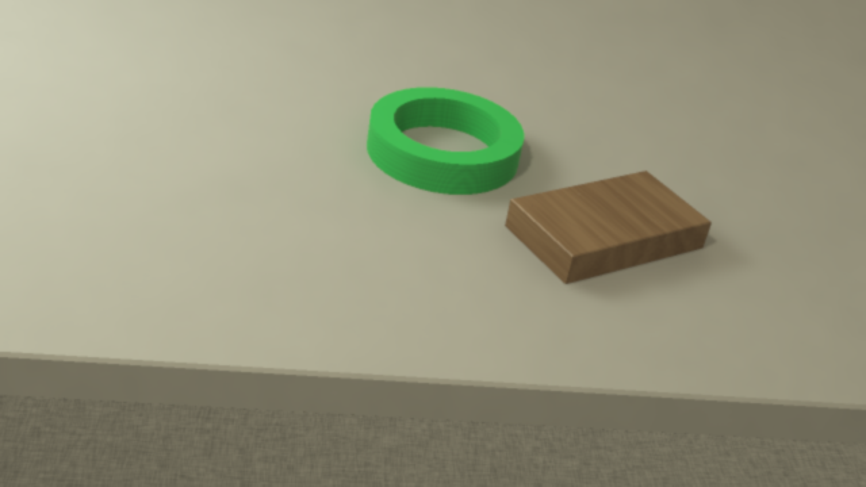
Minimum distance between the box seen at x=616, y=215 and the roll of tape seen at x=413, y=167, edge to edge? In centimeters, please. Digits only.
4.0
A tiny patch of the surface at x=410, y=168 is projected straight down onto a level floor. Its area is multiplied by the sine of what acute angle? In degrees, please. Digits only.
0
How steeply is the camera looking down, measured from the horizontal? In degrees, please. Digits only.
34
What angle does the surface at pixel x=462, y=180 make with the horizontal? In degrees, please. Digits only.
90
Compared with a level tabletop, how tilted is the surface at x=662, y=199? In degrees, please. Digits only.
0
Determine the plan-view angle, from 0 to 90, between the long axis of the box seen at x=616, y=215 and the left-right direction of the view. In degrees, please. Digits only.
31
